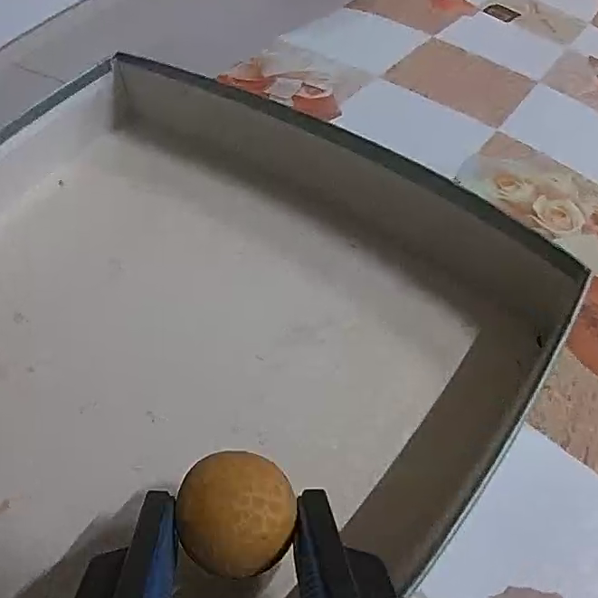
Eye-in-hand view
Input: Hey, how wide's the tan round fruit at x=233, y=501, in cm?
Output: 2.4
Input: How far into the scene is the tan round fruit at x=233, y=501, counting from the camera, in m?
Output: 0.106
